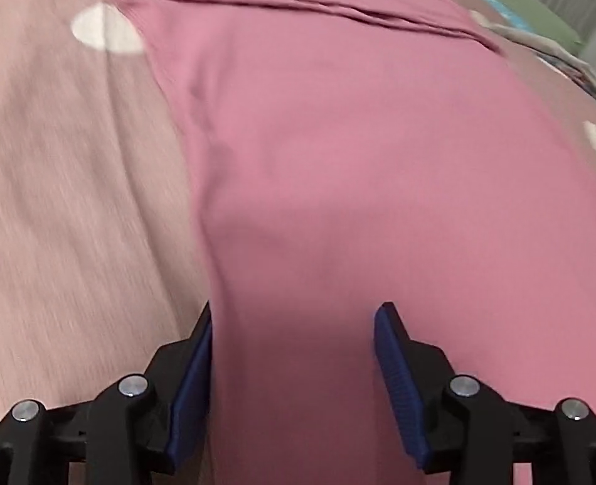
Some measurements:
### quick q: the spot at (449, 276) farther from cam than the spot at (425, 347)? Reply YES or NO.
YES

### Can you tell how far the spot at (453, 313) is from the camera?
~13.6 cm

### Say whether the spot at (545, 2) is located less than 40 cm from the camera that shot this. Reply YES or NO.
NO

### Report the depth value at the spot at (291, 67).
~20.8 cm

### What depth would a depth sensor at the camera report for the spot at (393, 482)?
~9.4 cm

